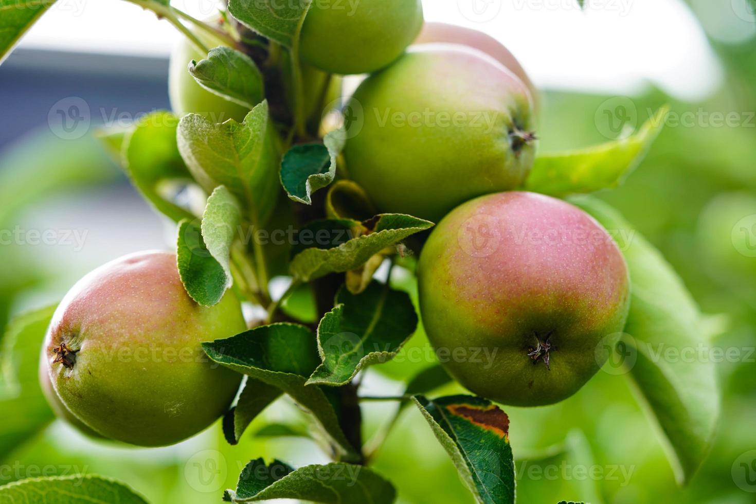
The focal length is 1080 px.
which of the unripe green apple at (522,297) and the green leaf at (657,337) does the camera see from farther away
The green leaf

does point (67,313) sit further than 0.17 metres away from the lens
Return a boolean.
True

